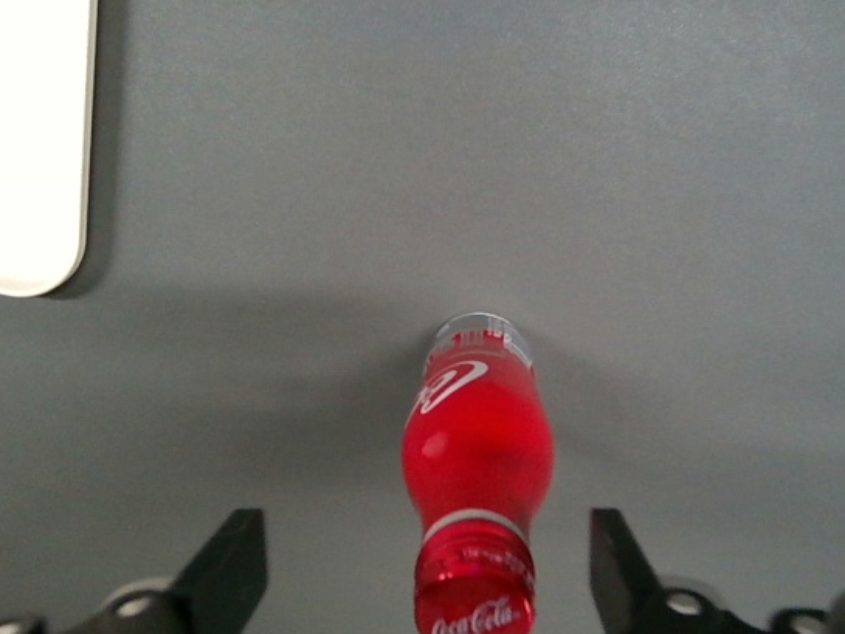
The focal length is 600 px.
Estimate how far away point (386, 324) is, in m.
0.30
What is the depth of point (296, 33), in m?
0.27
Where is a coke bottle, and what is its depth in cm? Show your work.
Location: (476, 441)
Edges: (408, 488), (548, 488)
Size in the image = 548 - 408 = 140 px
True size ≈ 4.1 cm
Depth = focal length * true size / size in the image = 600 * 4.1 / 140 = 17.6 cm
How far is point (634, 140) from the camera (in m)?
0.28
